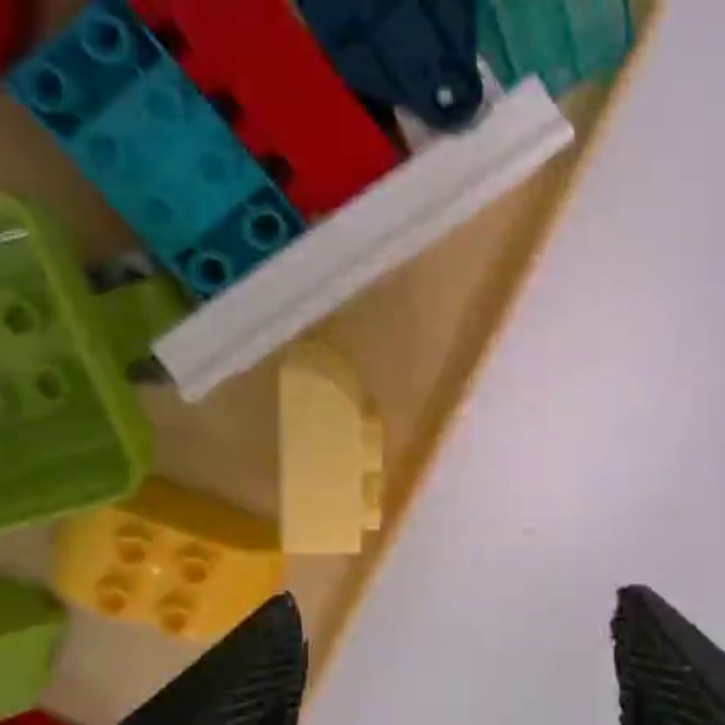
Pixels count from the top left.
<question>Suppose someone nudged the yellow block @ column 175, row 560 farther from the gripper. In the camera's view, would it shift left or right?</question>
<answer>left</answer>
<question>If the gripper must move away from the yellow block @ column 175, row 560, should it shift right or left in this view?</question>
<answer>right</answer>
